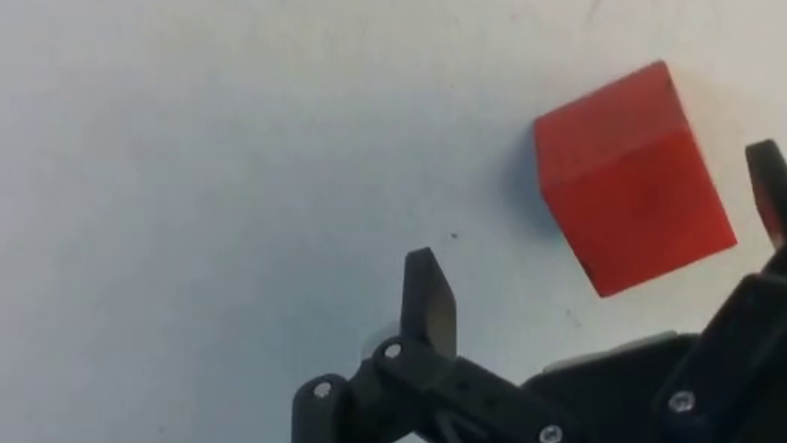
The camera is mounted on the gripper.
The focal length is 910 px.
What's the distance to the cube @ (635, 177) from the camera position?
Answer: Roughly 0.282 meters.
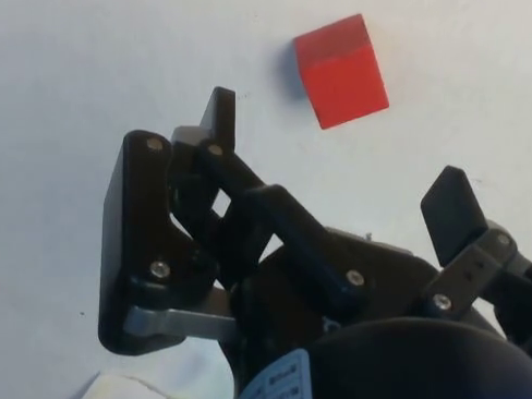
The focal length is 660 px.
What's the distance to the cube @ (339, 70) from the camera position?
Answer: Roughly 0.432 meters.
